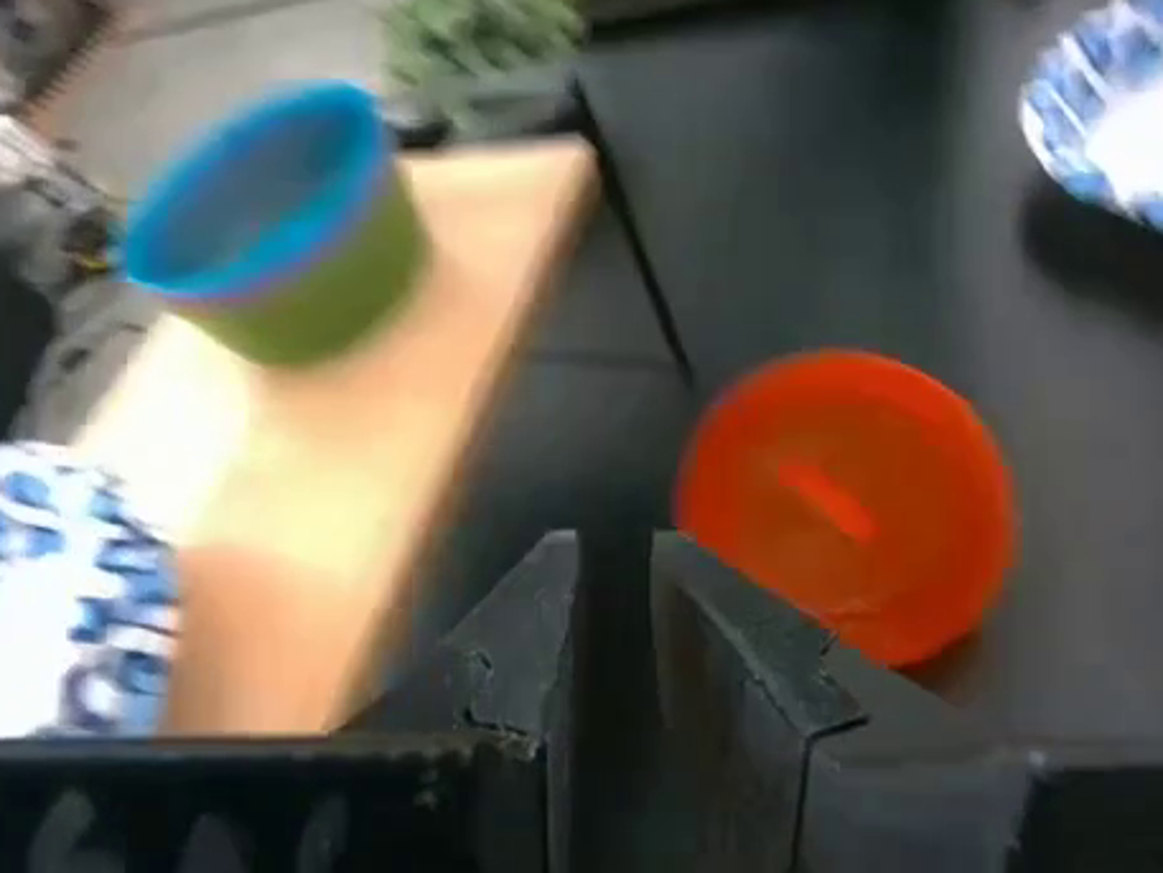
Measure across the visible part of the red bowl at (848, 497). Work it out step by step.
Physical span ≈ 12.1 cm
Opposite edges: (719, 396), (1002, 586)
Apparent span = √((1002 − 719)² + (586 − 396)²) = 341 px
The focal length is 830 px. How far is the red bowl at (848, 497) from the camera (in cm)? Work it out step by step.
Depth = focal length × physical span ÷ apparent span = 830 × 12.1 ÷ 341 = 29.5 cm
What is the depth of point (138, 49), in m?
4.320
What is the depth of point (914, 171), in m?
0.493
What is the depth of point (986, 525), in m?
0.289
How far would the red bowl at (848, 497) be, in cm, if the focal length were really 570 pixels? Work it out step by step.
Depth = focal length × physical span ÷ apparent span = 570 × 12.1 ÷ 341 = 20.2 cm
